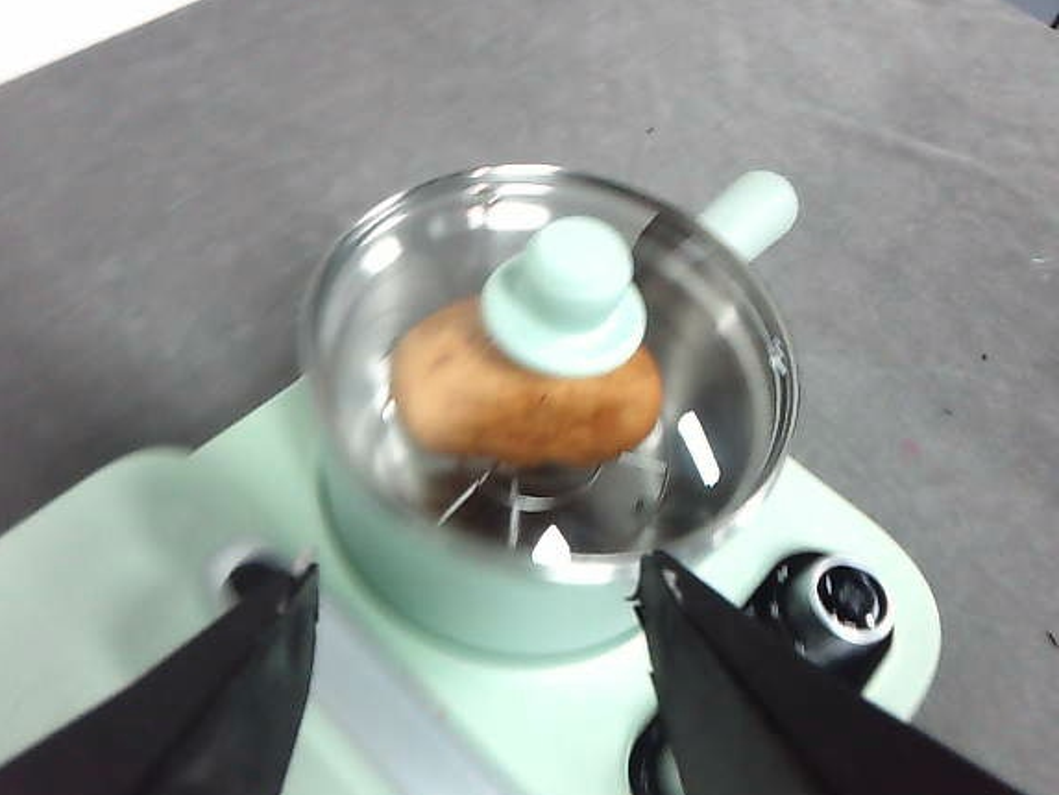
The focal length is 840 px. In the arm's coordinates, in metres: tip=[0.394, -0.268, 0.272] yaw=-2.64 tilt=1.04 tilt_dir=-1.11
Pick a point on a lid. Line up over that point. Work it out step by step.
Lid: pixel (690, 331)
Spot straight below the gripper: (460, 784)
Error right in the image ≈ 0.082 m
Error up in the image ≈ 0.151 m
Image right, in the arm's axes = (cos(yaw), sin(yaw)) = (cos(-2.64), sin(-2.64)) = (-0.877, -0.481)
Image up, in the arm's axes = (-sin(yaw), cos(yaw)) = (0.481, -0.877)
Move = error right · image right + error up · image up = 0.082 · (-0.877, -0.481) + 0.151 · (0.481, -0.877) = (0.001, -0.172) m
Goal = tip + move = (0.394, -0.268) + (0.001, -0.172) = (0.395, -0.440) m
Distance to move = √(0.001² + (-0.172)²) = 0.172 m
Lined up before moving (within 0.02 m)? 0.172 ≥ 0.02, so no
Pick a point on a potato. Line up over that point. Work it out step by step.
Potato: pixel (505, 400)
Spot straight below the gripper: (460, 784)
Error right in the image ≈ 0.014 m
Error up in the image ≈ 0.110 m
Image right, in the arm's axes = (cos(yaw), sin(yaw)) = (cos(-2.64), sin(-2.64)) = (-0.877, -0.481)
Image up, in the arm's axes = (-sin(yaw), cos(yaw)) = (0.481, -0.877)
Move = error right · image right + error up · image up = 0.014 · (-0.877, -0.481) + 0.110 · (0.481, -0.877) = (0.041, -0.103) m
Goal = tip + move = (0.394, -0.268) + (0.041, -0.103) = (0.435, -0.371) m
Distance to move = √(0.041² + (-0.103)²) = 0.111 m
Lined up before moving (within 0.02 m)? 0.111 ≥ 0.02, so no
